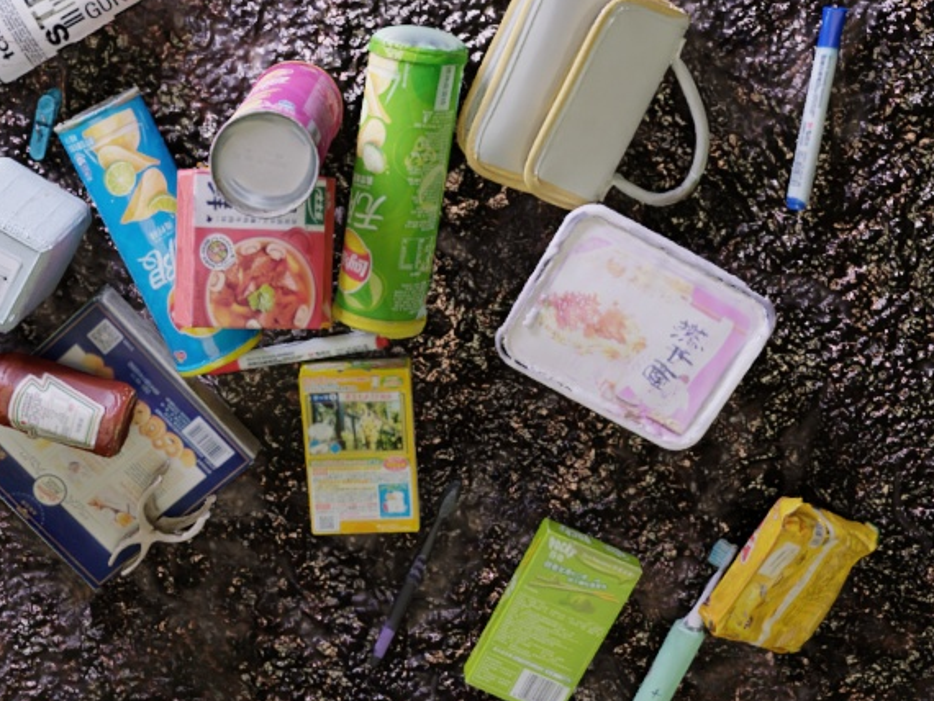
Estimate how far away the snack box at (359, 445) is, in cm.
118.8
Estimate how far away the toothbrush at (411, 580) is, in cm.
123.0
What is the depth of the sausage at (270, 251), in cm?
114.7
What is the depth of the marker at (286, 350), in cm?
117.5
